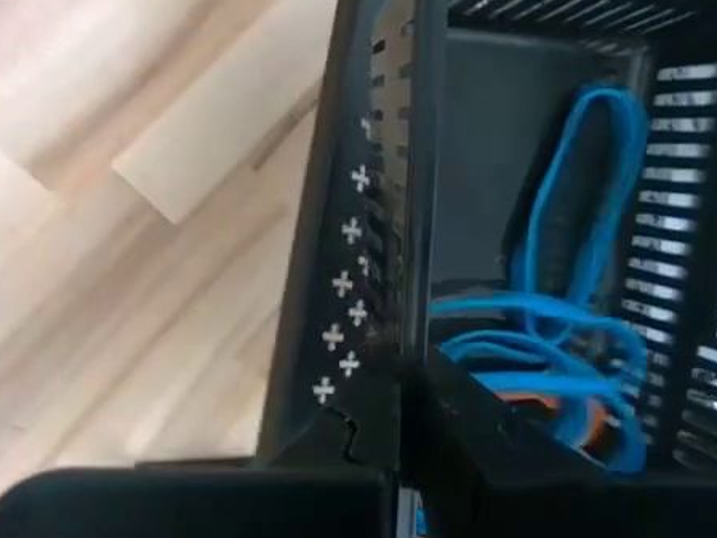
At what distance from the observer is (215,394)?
280mm

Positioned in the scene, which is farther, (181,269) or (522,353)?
(181,269)

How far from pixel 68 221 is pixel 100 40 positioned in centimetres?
8.3

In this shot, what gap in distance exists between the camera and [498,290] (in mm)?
191

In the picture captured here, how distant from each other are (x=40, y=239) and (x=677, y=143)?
0.861 ft

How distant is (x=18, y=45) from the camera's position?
21.5 cm

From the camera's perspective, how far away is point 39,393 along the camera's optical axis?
0.753 feet

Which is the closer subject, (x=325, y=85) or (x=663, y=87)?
(x=325, y=85)

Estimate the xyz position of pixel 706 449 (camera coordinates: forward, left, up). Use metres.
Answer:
(0.181, -0.124, -0.064)

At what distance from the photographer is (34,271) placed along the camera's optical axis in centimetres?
22.5

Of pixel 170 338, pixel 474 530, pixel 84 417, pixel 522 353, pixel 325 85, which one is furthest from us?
pixel 170 338

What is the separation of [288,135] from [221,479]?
277 mm

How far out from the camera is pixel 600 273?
20.4 centimetres

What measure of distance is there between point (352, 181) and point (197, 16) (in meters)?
0.163

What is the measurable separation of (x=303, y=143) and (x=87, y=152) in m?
0.114

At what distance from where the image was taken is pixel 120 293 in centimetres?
24.8

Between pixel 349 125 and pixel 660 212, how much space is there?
0.423ft

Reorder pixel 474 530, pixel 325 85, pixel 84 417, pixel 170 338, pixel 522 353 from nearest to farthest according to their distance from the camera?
pixel 474 530 < pixel 325 85 < pixel 522 353 < pixel 84 417 < pixel 170 338

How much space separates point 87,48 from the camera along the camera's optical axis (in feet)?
0.757

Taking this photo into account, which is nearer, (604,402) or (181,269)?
(604,402)

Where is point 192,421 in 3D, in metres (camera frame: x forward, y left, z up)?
(0.274, 0.088, -0.081)

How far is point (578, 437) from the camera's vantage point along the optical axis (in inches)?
7.29

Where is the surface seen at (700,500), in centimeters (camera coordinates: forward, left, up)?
(3.4, -2.3, -1.5)
